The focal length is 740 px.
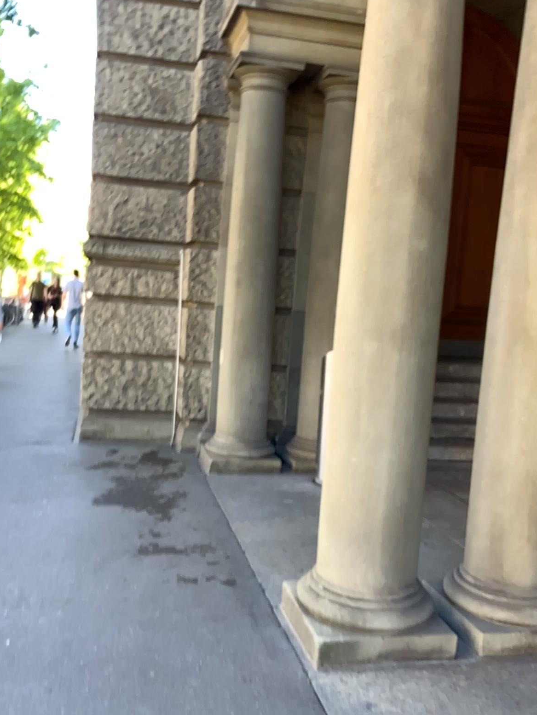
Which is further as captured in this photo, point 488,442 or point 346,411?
point 488,442

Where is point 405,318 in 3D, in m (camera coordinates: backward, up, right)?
(-2.85, 0.15, 0.52)

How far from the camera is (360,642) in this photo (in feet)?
9.42

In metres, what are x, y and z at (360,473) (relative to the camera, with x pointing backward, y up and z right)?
(-2.88, -0.45, 0.36)

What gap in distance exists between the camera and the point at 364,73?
2818 millimetres

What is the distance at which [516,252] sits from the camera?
3039 mm

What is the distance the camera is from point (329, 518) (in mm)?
3011

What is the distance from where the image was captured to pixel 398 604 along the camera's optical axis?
2962mm

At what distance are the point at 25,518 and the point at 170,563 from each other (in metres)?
1.09

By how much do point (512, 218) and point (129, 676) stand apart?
2.31 m

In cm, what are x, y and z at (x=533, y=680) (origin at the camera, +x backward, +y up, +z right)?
(-278, -122, 100)

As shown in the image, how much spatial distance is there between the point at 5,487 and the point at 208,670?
271 cm

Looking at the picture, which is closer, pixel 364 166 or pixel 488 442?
pixel 364 166

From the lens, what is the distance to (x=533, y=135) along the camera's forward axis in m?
2.96

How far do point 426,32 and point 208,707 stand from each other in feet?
8.32

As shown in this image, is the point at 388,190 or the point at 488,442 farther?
the point at 488,442

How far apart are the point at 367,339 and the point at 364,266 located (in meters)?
0.28

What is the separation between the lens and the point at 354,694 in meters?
2.61

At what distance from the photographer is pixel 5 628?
118 inches

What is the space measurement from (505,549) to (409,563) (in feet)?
1.40

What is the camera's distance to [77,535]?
4131 millimetres
